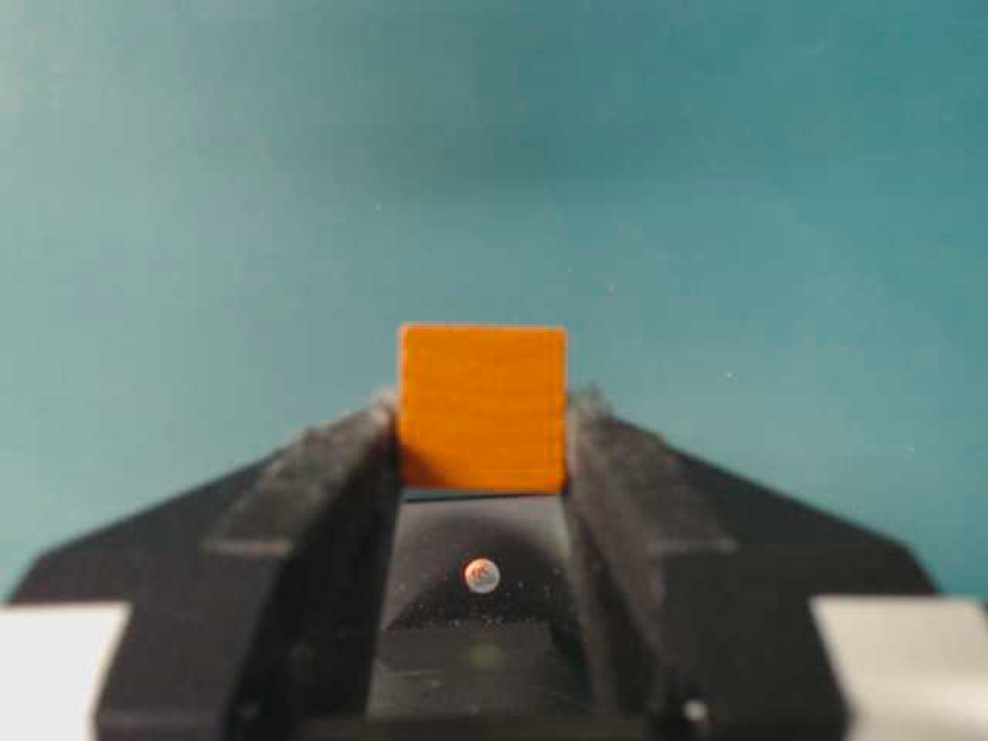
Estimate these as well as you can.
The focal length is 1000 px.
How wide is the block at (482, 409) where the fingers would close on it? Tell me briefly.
24 mm
